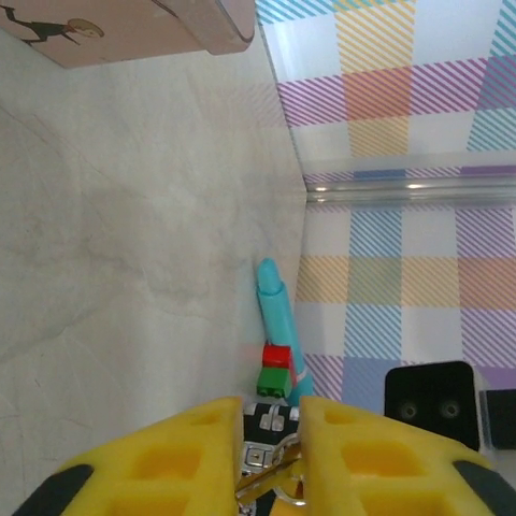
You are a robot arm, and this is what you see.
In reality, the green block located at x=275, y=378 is 3.9 cm wide.
